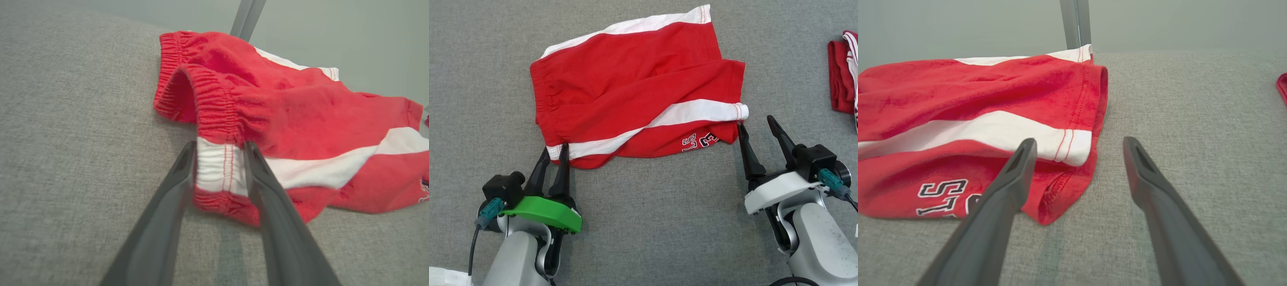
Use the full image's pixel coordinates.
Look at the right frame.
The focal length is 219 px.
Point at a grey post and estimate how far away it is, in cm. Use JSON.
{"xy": [1073, 8], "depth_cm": 56.8}
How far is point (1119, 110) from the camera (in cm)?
19.9
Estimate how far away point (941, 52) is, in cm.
73.1
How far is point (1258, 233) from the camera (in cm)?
11.3
